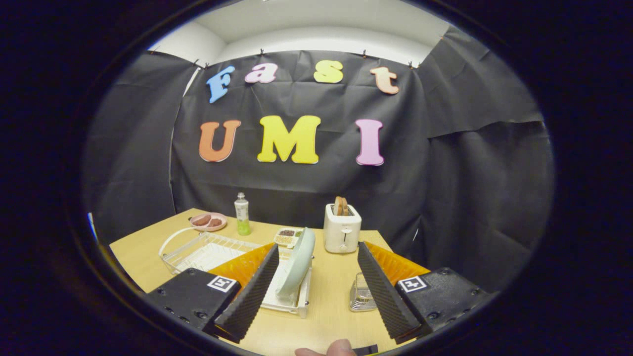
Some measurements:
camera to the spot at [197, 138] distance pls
Around 0.783 m.
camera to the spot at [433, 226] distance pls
Around 0.712 m.
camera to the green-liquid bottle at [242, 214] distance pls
Around 0.609 m.
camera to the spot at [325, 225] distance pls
Around 0.645 m.
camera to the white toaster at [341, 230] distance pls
Around 0.536 m.
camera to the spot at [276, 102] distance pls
Around 0.820 m.
